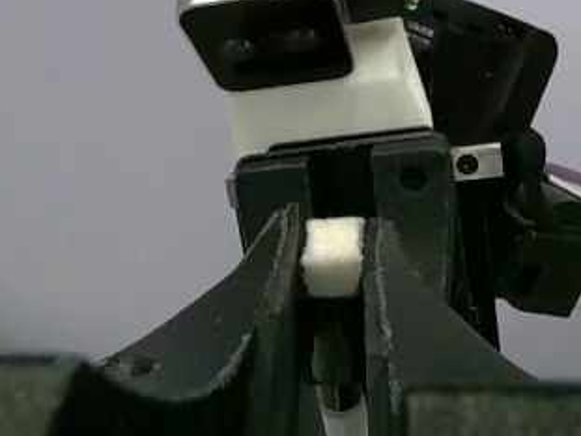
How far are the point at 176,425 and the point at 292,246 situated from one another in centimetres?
7.8

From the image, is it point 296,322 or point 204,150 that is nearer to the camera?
point 296,322

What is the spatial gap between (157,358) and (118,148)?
0.78 metres

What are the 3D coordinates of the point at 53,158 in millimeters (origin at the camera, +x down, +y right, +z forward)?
(-70, -269, 867)

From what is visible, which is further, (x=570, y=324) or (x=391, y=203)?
(x=570, y=324)

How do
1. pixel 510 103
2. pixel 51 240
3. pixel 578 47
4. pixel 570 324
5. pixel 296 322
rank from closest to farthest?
pixel 296 322, pixel 510 103, pixel 578 47, pixel 570 324, pixel 51 240

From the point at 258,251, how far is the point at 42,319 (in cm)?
86.5

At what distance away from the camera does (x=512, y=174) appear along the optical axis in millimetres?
296

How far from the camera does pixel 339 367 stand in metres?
0.13

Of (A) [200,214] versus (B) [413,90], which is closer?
(B) [413,90]

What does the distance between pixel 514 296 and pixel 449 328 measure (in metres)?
0.23

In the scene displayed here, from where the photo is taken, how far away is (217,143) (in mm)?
805

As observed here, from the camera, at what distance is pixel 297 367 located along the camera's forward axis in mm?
120

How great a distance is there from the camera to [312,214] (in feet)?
0.64

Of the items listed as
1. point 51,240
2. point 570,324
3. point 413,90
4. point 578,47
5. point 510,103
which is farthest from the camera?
point 51,240

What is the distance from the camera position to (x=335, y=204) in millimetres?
201

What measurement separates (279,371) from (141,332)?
825 millimetres

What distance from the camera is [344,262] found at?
124mm

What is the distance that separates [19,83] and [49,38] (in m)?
0.07

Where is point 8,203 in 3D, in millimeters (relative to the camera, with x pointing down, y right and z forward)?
(-20, -329, 900)

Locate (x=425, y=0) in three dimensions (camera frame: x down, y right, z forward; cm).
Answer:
(-7.9, 4.9, 25.7)

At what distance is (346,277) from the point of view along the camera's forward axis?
124mm

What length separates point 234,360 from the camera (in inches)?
3.21
